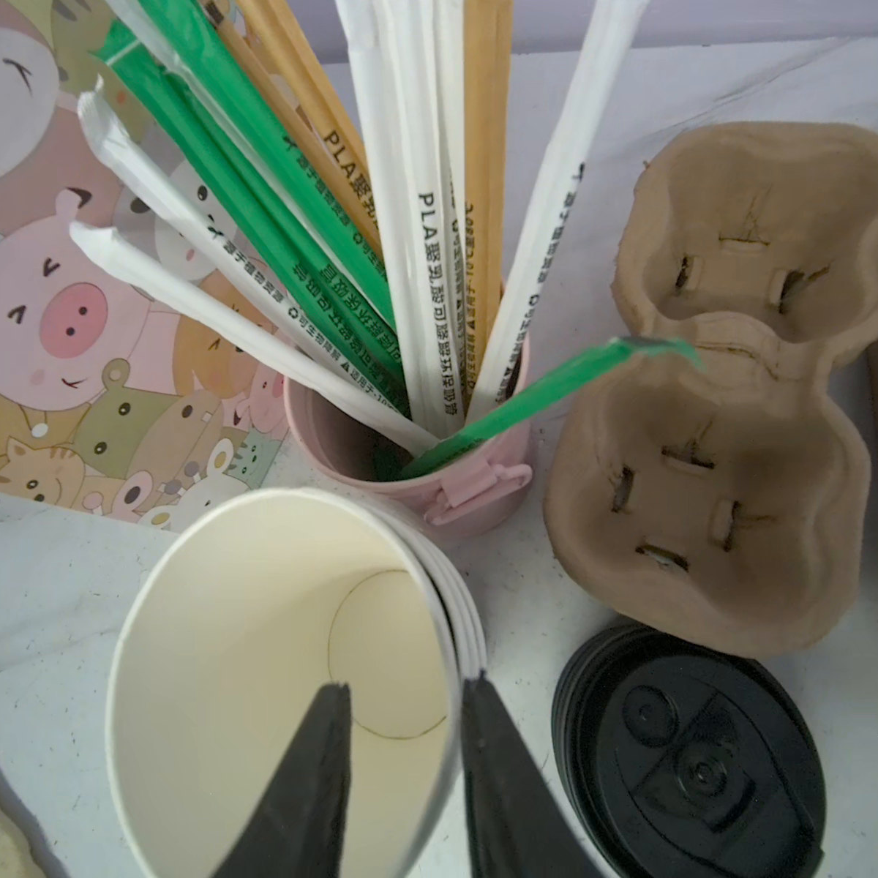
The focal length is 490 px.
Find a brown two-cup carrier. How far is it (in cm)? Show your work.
Location: (726, 396)
Endpoints: (684, 639), (776, 121)
Span in pixels = √((776 − 684)² + (639 − 121)²) = 526 px
True span ≈ 21.8 cm
Depth = focal length × true span / span in pixels = 490 × 21.8 / 526 = 20.3 cm
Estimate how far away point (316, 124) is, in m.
0.163
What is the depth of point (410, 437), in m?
0.212
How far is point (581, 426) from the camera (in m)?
0.212
